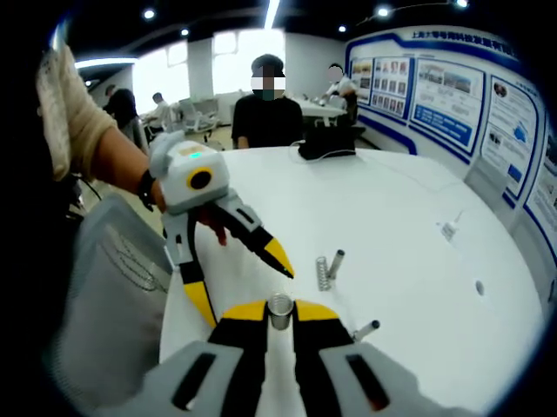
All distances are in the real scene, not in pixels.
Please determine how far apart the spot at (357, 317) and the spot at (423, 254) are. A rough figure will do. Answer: around 20 cm
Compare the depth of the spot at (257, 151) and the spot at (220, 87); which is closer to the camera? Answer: the spot at (257, 151)
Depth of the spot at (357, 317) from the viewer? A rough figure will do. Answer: around 20 cm
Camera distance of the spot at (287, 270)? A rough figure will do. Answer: around 19 cm
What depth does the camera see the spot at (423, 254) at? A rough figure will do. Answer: around 28 cm
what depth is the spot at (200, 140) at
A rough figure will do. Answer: around 324 cm
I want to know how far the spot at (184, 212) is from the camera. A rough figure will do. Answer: around 18 cm
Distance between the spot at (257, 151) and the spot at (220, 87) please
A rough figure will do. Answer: around 421 cm
